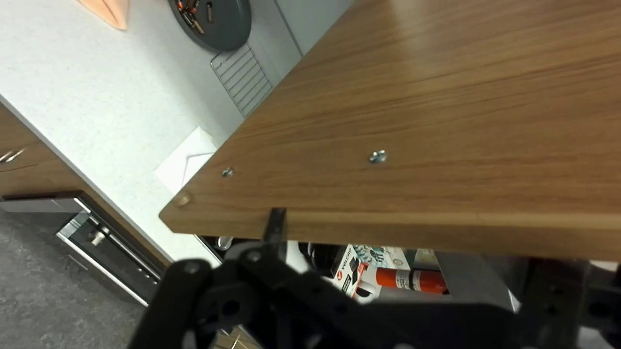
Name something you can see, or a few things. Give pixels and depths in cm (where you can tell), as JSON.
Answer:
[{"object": "thin wire rack", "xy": [243, 80]}, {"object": "speckled counter", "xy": [97, 62], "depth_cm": 66.6}, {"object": "broad wooden panel", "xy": [437, 120]}, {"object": "box", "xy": [345, 272], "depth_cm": 117.1}, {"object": "rounded orange-red cylinder", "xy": [410, 280], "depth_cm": 129.0}]

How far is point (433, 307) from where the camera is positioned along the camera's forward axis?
94 millimetres

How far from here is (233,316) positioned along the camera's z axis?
0.115 metres

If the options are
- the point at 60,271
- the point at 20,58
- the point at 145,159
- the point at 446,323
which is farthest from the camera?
the point at 60,271

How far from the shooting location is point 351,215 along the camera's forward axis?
5.27 inches

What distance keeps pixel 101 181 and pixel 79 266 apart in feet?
3.456

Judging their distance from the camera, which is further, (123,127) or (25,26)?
(123,127)

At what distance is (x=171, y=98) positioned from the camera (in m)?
0.791

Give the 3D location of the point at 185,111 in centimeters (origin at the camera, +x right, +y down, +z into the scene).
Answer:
(-29.2, -14.5, 81.8)

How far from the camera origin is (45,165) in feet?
2.593

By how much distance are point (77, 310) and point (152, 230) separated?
106.4cm

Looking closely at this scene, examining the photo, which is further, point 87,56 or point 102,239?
point 102,239

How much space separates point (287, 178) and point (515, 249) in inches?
3.97

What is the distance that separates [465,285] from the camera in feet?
1.501

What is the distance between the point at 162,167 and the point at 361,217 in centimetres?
72.1

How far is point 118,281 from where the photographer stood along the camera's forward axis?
95.8cm

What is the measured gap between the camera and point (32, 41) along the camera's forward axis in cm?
58.7

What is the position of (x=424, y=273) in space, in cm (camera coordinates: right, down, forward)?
(39.9, 34.9, 126.3)
